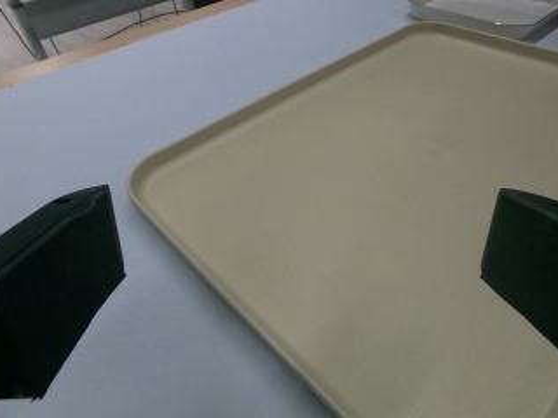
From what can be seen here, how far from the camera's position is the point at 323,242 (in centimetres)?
22.0

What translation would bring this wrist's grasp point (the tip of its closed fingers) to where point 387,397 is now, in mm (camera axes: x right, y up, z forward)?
(37, -78, 47)

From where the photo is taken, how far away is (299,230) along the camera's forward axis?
0.227 meters

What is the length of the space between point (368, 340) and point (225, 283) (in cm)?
7.8

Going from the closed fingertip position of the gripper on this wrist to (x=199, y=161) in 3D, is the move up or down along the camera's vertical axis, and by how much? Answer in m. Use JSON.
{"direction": "up", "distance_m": 0.037}

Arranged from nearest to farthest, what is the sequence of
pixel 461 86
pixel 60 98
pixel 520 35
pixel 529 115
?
pixel 529 115 → pixel 461 86 → pixel 60 98 → pixel 520 35

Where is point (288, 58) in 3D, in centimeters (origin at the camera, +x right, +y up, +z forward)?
(1.0, 15.9, 39.7)

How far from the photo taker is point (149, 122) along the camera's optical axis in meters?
0.323

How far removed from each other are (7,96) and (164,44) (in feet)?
0.568

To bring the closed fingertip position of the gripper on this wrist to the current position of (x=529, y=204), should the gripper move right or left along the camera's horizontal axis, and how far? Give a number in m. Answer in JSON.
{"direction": "right", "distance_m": 0.044}

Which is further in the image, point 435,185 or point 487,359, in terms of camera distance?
point 435,185

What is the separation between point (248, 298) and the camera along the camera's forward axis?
196 millimetres

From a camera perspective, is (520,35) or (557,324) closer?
(557,324)

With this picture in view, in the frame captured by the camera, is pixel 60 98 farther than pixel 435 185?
Yes

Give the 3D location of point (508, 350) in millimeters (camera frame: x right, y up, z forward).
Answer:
(104, -65, 171)

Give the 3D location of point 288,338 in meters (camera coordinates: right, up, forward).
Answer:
(0.004, -0.062, 0.180)

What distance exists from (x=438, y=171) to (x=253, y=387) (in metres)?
0.185

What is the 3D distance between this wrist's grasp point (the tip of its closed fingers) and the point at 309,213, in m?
0.127

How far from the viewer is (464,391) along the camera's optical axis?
160mm

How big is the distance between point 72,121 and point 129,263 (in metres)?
0.185

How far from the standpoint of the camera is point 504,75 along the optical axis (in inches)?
13.60

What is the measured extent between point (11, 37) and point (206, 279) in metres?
2.528

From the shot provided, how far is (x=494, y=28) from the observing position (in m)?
0.398

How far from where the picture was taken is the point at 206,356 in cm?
17.8

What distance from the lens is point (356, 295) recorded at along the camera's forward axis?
195mm

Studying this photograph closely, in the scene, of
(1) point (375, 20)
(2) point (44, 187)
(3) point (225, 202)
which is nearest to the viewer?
(3) point (225, 202)

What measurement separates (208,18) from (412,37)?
0.849ft
